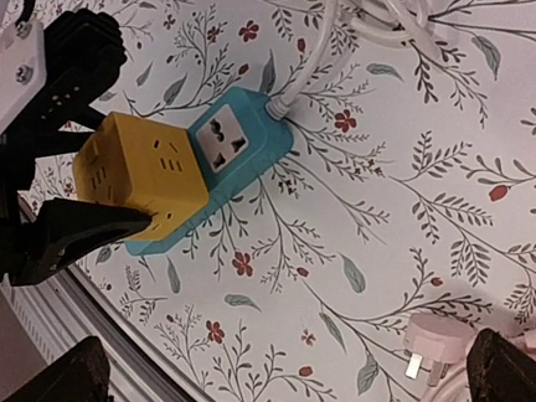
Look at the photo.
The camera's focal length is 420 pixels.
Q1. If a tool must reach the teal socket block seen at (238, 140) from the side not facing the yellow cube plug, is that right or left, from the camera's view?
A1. right

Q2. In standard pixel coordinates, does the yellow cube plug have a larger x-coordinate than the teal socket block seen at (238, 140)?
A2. no

